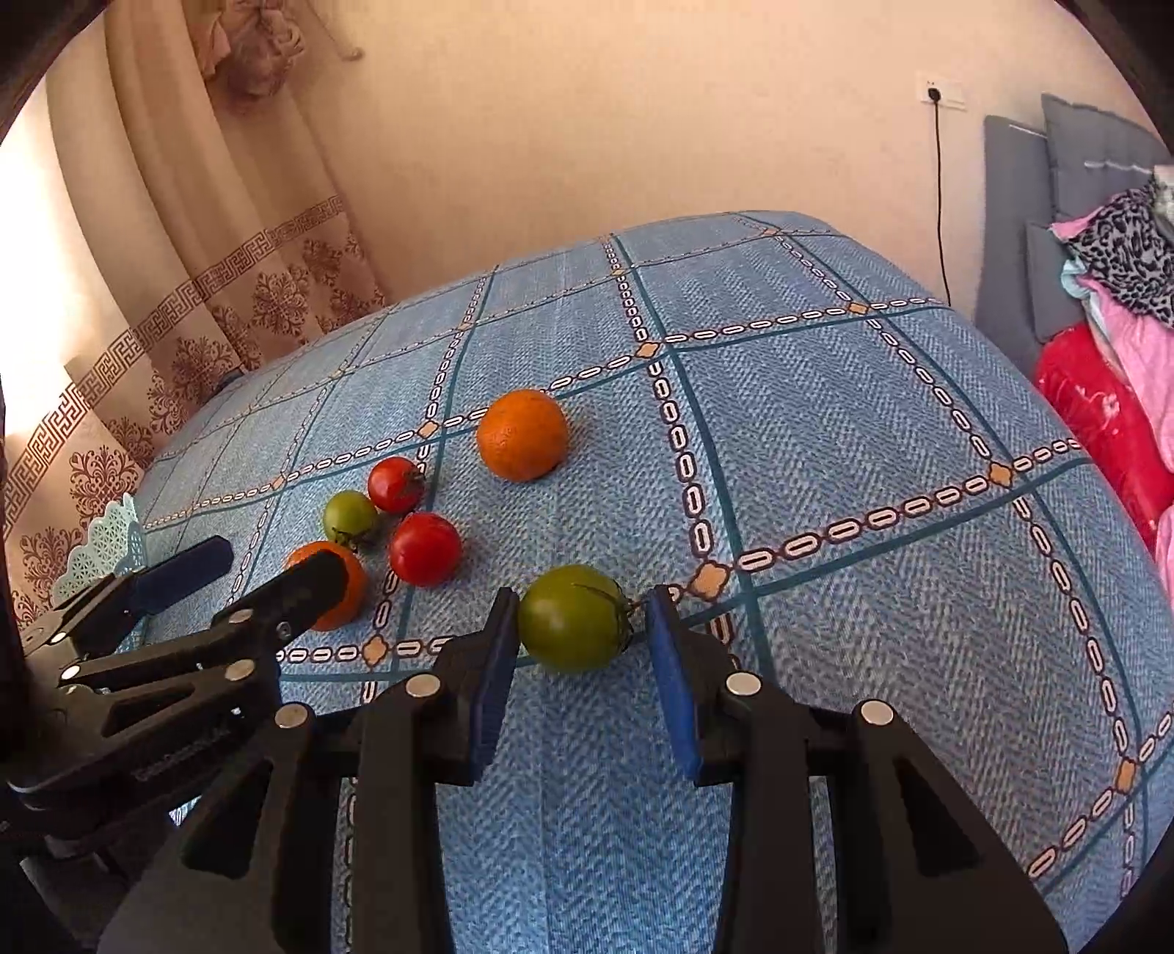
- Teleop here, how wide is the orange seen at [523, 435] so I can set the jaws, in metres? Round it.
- 0.04 m.
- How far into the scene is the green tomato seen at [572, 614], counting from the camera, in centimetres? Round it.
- 11 cm.
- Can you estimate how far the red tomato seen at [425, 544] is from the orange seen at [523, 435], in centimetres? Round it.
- 6 cm.
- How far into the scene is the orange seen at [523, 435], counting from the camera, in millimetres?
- 172 mm.
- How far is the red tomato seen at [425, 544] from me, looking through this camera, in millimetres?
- 156 mm.
